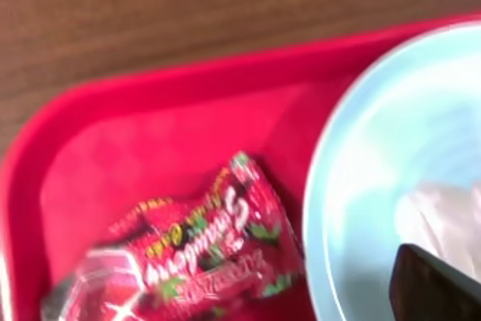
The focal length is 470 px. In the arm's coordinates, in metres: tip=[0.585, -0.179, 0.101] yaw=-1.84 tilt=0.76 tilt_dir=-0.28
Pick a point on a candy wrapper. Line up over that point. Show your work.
Candy wrapper: at (173, 261)
Going straight down, the gripper lands at: (190, 260)
Offset right in the picture ≈ -0.007 m
Offset up in the picture ≈ 0.000 m
Picture right, in the arm's axes = (cos(yaw), sin(yaw)) = (cos(-1.84), sin(-1.84)) = (-0.266, -0.964)
Picture up, in the arm's axes = (-sin(yaw), cos(yaw)) = (0.964, -0.266)
Move = offset right × picture right + offset up × picture up = -0.007 × (-0.266, -0.964) + 0.000 × (0.964, -0.266) = (0.002, 0.007) m
Target = tip + move = (0.585, -0.179) + (0.002, 0.007) = (0.587, -0.172) m
Length of the move = √(0.002² + 0.007²) = 0.007 m
Lined up before moving (within 0.02 m)? 0.007 < 0.02, so yes
